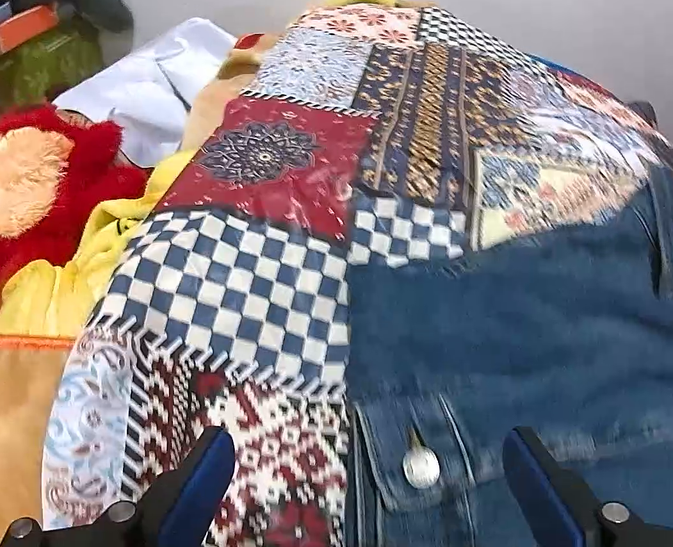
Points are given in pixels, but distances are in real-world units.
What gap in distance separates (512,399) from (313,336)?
0.133 m

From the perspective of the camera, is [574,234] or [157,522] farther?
[574,234]

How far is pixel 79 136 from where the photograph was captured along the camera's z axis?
378mm

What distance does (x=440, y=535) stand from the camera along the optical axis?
0.498 feet

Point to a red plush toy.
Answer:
(16, 203)

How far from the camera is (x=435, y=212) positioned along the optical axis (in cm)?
30.1

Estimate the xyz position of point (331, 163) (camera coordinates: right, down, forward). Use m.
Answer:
(-0.005, -0.094, 0.328)

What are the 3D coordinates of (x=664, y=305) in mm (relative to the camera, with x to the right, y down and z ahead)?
(235, 14, 211)

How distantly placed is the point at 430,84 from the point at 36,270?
46.3 cm

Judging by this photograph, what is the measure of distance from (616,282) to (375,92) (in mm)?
341

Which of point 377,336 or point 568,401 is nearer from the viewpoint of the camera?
point 568,401

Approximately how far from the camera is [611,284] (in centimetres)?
22.3

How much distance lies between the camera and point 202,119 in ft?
1.309

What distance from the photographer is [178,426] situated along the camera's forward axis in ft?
0.665

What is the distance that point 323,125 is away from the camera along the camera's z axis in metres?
0.394

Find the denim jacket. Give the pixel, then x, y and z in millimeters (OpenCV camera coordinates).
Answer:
(592, 363), at (149, 49, 190)

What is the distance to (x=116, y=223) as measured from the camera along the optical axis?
327 millimetres

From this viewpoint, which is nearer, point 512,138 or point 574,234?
point 574,234

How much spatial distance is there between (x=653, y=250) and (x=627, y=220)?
0.030 meters
